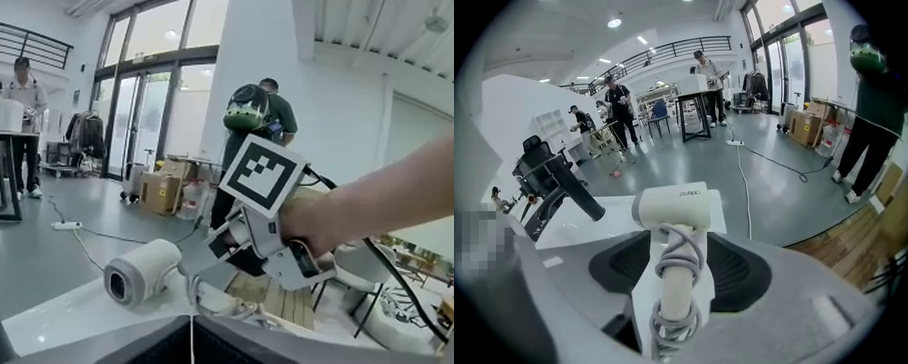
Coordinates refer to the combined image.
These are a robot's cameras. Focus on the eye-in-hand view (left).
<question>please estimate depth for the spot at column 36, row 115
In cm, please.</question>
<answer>156.1cm</answer>
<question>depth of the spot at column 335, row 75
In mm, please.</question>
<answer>2327mm</answer>
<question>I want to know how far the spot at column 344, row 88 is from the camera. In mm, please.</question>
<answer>2301mm</answer>
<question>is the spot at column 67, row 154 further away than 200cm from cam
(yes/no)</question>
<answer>yes</answer>
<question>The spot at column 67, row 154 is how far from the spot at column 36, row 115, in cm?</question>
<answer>292.6cm</answer>
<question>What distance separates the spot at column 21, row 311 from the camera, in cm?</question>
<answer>39.8cm</answer>
